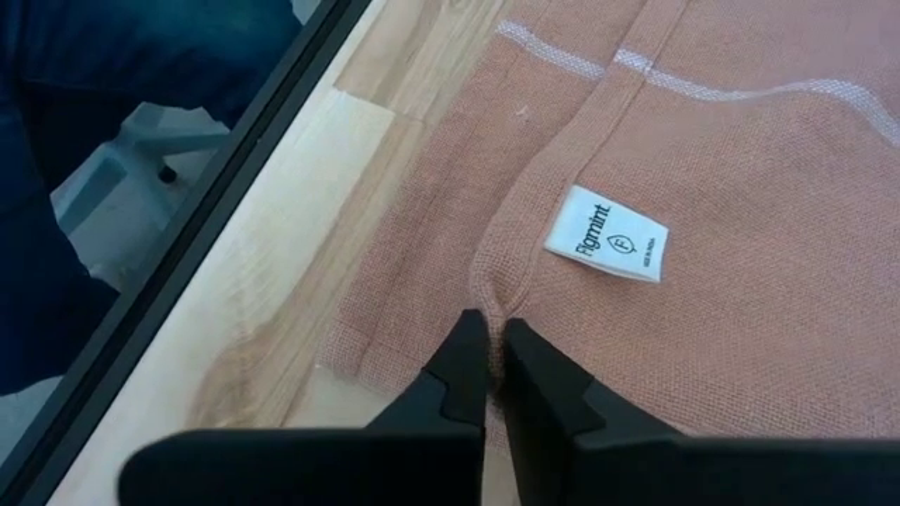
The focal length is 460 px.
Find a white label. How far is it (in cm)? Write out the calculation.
Location: (606, 235)
Edge pixels: (558, 215), (663, 262)
Size in the image = √((663 - 558)² + (262 - 215)²) = 115 px
Actual size ≈ 3.4 cm
Depth = focal length × actual size / size in the image = 460 × 3.4 / 115 = 13.6 cm
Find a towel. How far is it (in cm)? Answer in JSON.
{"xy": [491, 298], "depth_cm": 12.5}
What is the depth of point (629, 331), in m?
0.133
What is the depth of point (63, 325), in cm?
59.2
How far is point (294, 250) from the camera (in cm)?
16.1
